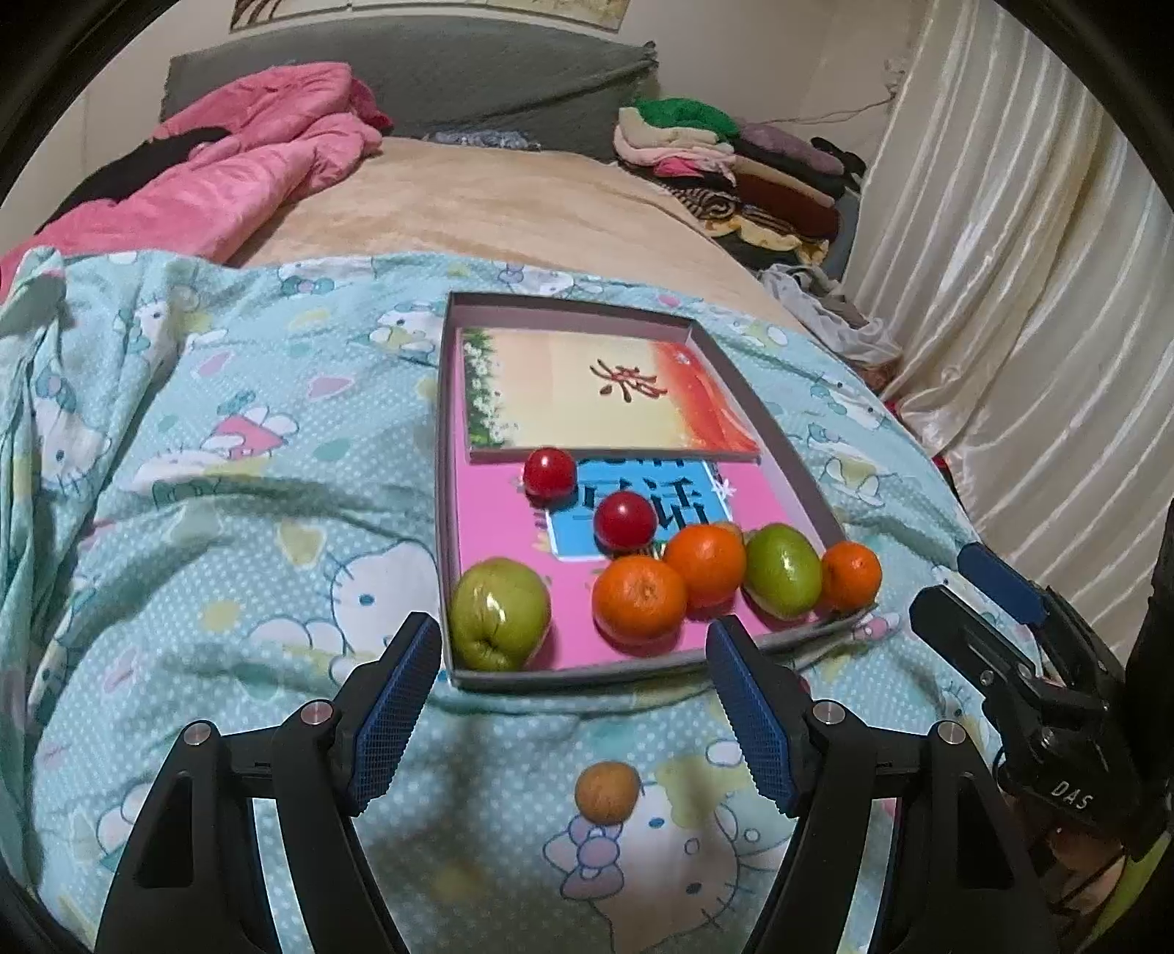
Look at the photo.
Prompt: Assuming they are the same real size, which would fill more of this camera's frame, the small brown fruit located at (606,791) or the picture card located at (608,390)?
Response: the small brown fruit

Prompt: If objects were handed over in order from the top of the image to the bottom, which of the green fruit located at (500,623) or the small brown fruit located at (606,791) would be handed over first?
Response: the green fruit

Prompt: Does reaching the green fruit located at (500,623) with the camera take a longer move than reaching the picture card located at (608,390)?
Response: no

